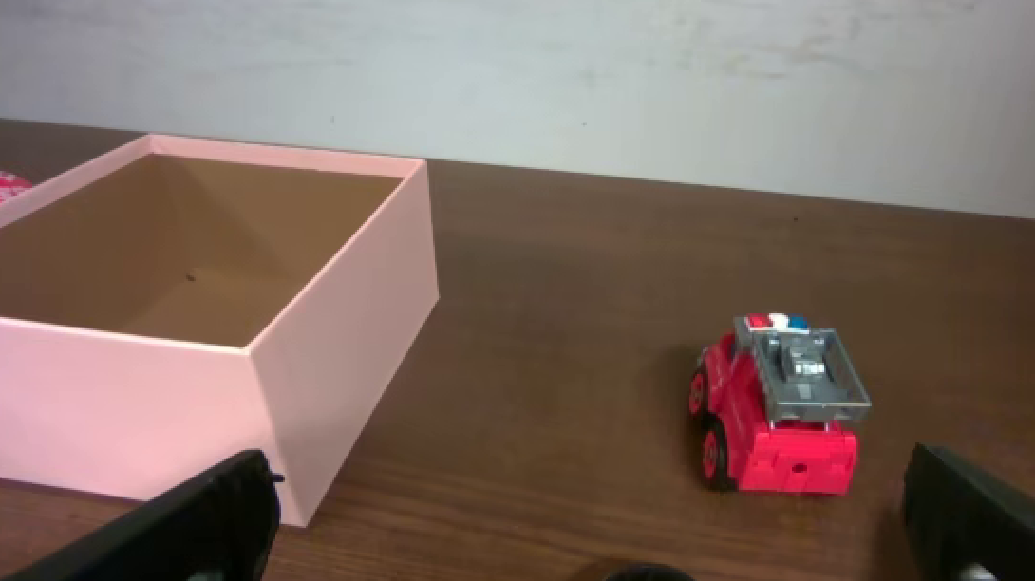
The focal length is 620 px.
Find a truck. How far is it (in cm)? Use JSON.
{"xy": [775, 384], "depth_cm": 26.2}
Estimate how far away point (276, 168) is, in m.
0.40
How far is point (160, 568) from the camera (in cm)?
7.0
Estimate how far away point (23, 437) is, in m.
0.27
